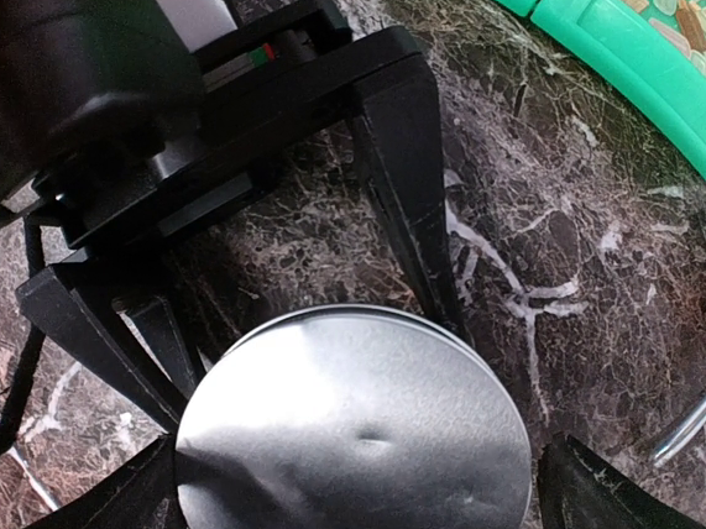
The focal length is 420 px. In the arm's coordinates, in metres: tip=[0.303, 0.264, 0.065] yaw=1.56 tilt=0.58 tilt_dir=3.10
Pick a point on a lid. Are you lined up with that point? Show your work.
Lid: at (351, 424)
Where the gripper would land: (364, 464)
Error right in the picture ≈ -0.003 m
Error up in the picture ≈ 0.014 m
Picture right, in the arm's axes = (cos(yaw), sin(yaw)) = (cos(1.56), sin(1.56)) = (0.011, 1.000)
Picture up, in the arm's axes = (-sin(yaw), cos(yaw)) = (-1.000, 0.011)
Move = error right × picture right + error up × picture up = -0.003 × (0.011, 1.000) + 0.014 × (-1.000, 0.011) = (-0.014, -0.003) m
Target = tip + move = (0.303, 0.264) + (-0.014, -0.003) = (0.289, 0.261) m
Distance to move = √((-0.014)² + (-0.003)²) = 0.014 m
Lined up (within 0.02 m)? 0.014 < 0.02, so yes
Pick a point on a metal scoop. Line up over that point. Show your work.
Metal scoop: at (689, 427)
Where the gripper would land: (364, 464)
Error right in the picture ≈ 0.132 m
Error up in the picture ≈ -0.017 m (as if seen from straight overhead; perspective puts the point's pixel above the landing spot)
Picture right, in the arm's axes = (cos(yaw), sin(yaw)) = (cos(1.56), sin(1.56)) = (0.011, 1.000)
Picture up, in the arm's axes = (-sin(yaw), cos(yaw)) = (-1.000, 0.011)
Move = error right × picture right + error up × picture up = 0.132 × (0.011, 1.000) + (-0.017) × (-1.000, 0.011) = (0.018, 0.132) m
Target = tip + move = (0.303, 0.264) + (0.018, 0.132) = (0.321, 0.396) m
Distance to move = √(0.018² + 0.132²) = 0.133 m
Lined up before the move (within 0.02 m)? 0.133 ≥ 0.02, so no
